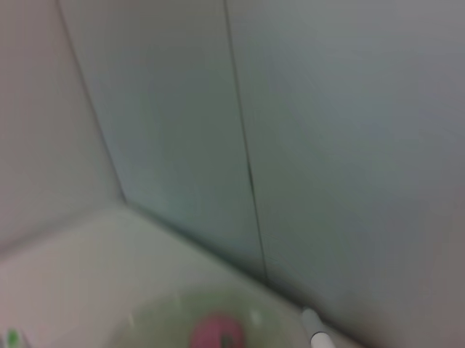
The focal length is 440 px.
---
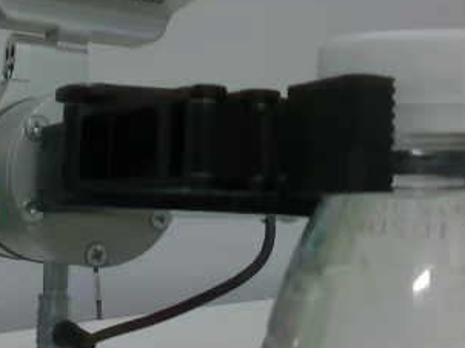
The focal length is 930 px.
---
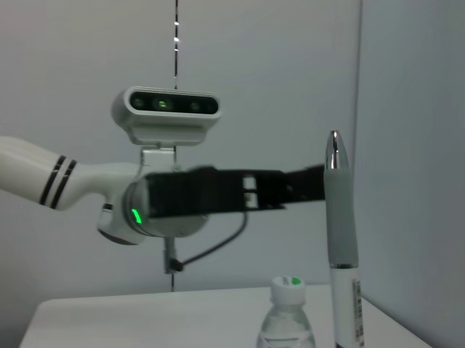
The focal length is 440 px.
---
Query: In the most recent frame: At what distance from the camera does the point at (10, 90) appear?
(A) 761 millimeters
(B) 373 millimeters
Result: (A) 761 millimeters
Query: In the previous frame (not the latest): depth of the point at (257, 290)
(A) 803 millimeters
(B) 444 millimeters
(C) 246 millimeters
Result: (A) 803 millimeters
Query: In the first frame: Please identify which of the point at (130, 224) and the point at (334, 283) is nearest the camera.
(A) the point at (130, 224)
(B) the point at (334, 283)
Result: (B) the point at (334, 283)
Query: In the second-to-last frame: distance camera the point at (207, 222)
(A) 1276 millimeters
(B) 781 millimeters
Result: (B) 781 millimeters
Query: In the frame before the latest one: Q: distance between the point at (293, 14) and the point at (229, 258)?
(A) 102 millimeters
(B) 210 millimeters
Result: (B) 210 millimeters
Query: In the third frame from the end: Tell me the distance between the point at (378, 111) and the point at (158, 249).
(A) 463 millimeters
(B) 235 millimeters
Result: (A) 463 millimeters
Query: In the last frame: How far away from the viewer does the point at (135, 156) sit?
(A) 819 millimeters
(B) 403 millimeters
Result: (A) 819 millimeters
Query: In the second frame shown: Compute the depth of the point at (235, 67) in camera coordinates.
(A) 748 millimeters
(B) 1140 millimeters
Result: (A) 748 millimeters
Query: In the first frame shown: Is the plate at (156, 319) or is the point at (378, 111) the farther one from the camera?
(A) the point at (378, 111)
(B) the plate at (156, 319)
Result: (B) the plate at (156, 319)
